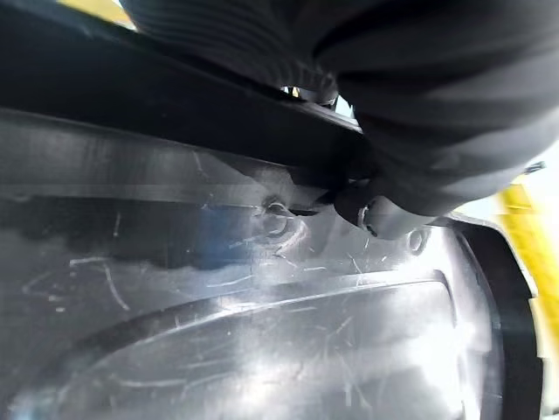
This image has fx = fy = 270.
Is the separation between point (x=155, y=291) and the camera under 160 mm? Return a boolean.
true

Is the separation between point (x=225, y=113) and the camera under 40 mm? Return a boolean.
false

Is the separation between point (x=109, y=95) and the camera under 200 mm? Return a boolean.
true

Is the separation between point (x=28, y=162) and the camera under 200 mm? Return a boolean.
true

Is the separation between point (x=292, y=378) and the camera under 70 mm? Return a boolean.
false

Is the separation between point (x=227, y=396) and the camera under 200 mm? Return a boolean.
true

